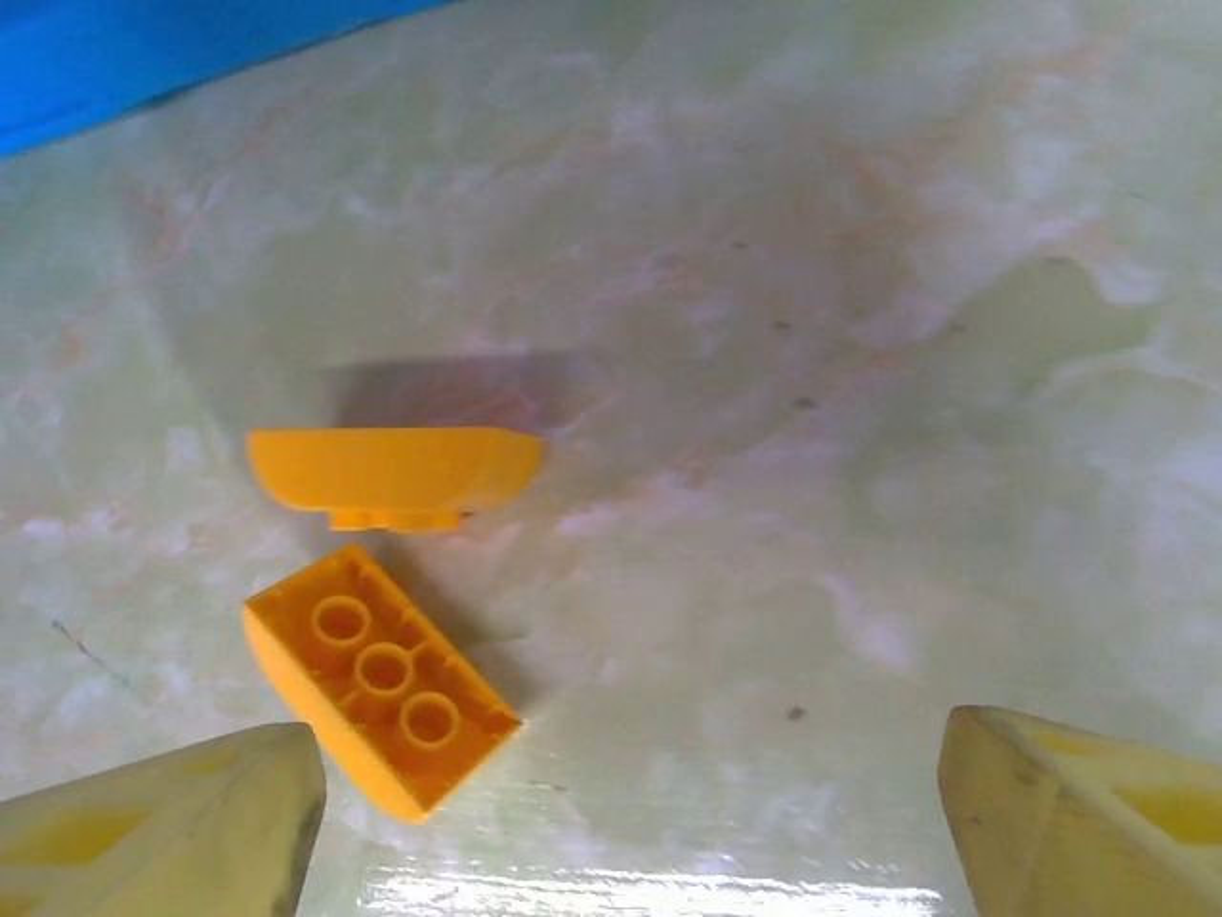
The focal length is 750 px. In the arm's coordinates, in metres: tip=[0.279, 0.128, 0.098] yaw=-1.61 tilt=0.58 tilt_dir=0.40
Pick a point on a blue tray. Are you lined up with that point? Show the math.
Blue tray: pixel (83, 62)
Where the gripper would land: (727, 642)
Error right in the picture ≈ -0.146 m
Error up in the picture ≈ 0.143 m
Picture right, in the arm's axes = (cos(yaw), sin(yaw)) = (cos(-1.61), sin(-1.61)) = (-0.039, -0.999)
Picture up, in the arm's axes = (-sin(yaw), cos(yaw)) = (0.999, -0.039)
Move = error right × picture right + error up × picture up = -0.146 × (-0.039, -0.999) + 0.143 × (0.999, -0.039) = (0.149, 0.140) m
New position = tip + move = (0.279, 0.128) + (0.149, 0.140) = (0.428, 0.268) m
Distance to move = √(0.149² + 0.140²) = 0.204 m
Lined up (within 0.02 m)? 0.204 ≥ 0.02, so no
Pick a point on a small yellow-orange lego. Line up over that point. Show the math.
Small yellow-orange lego: pixel (363, 667)
Where the gripper would land: (727, 642)
Error right in the picture ≈ -0.081 m
Error up in the picture ≈ -0.004 m
Picture right, in the arm's axes = (cos(yaw), sin(yaw)) = (cos(-1.61), sin(-1.61)) = (-0.039, -0.999)
Picture up, in the arm's axes = (-sin(yaw), cos(yaw)) = (0.999, -0.039)
Move = error right × picture right + error up × picture up = -0.081 × (-0.039, -0.999) + (-0.004) × (0.999, -0.039) = (-0.001, 0.081) m
New position = tip + move = (0.279, 0.128) + (-0.001, 0.081) = (0.278, 0.209) m
Distance to move = √((-0.001)² + 0.081²) = 0.081 m
Lined up before the move (within 0.02 m)? 0.081 ≥ 0.02, so no
